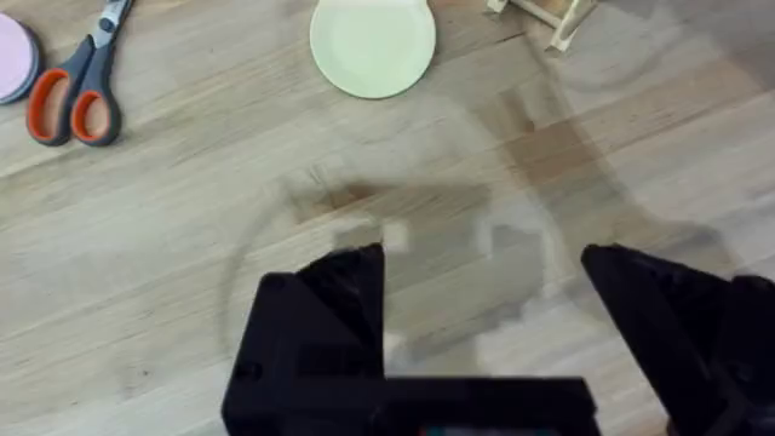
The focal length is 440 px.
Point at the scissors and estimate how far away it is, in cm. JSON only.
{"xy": [74, 104], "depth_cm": 39.2}
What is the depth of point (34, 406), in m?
0.396
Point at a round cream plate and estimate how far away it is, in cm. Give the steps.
Location: (372, 35)
Endpoints: (311, 49), (434, 49)
Span in the image = 434 − 311 = 123 px
True span ≈ 11.2 cm
Distance from the camera = focal length × true span / span in the image = 440 × 11.2 / 123 = 40.1 cm
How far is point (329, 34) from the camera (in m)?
0.405
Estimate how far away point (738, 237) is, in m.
0.415
